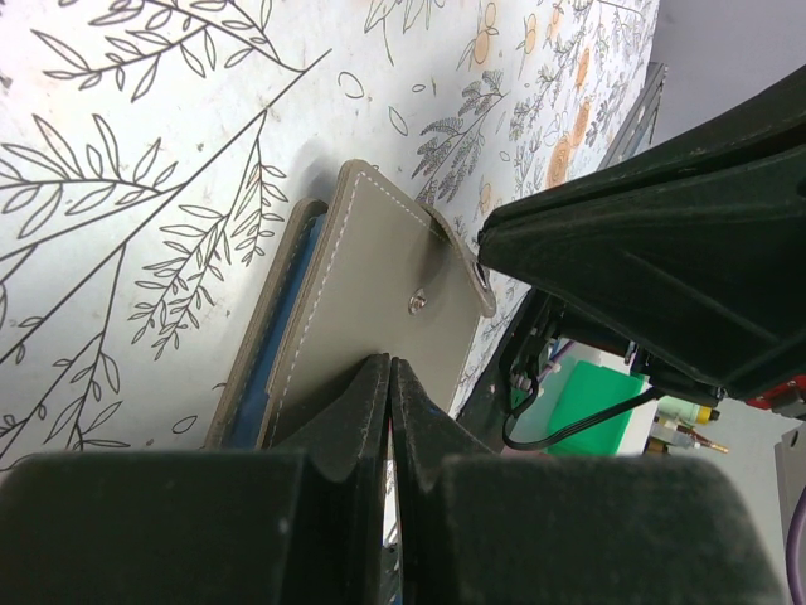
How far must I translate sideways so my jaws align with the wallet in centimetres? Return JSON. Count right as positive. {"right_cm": -0.4}
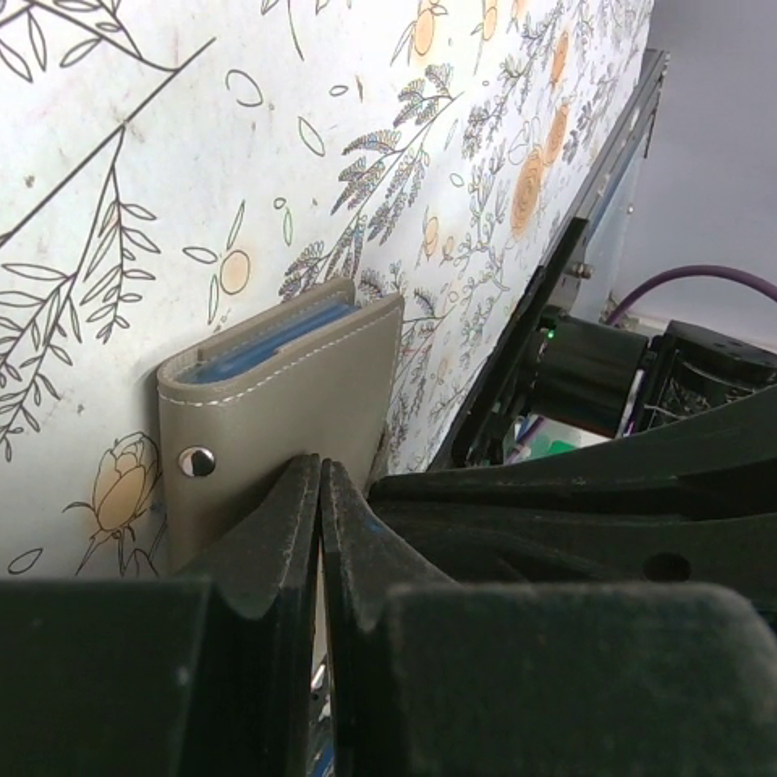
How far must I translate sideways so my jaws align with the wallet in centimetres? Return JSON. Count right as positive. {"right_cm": -0.5}
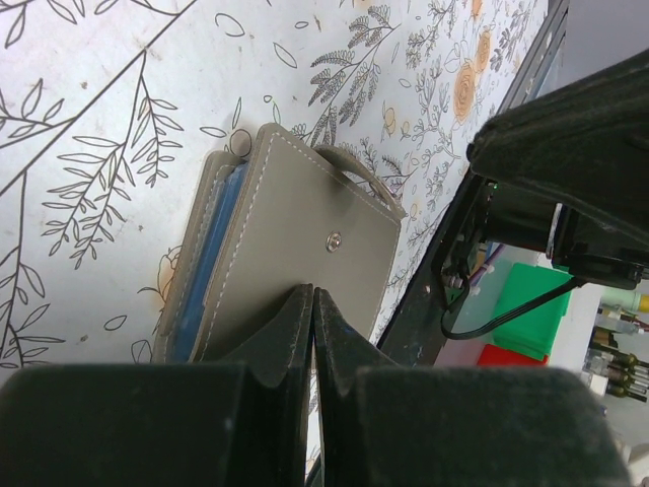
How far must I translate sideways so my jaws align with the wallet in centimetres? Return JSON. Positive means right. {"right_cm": -1.0}
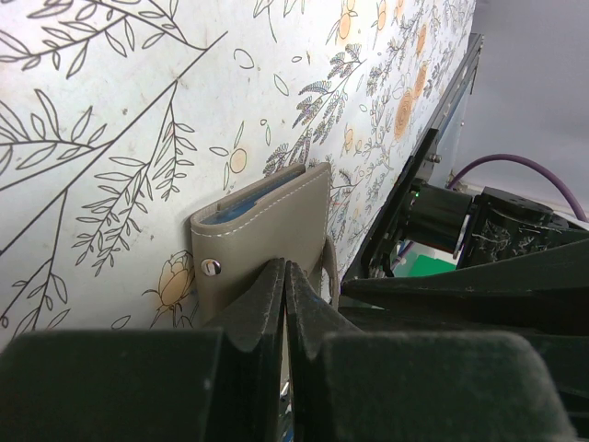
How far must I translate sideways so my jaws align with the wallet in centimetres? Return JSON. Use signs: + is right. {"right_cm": -0.3}
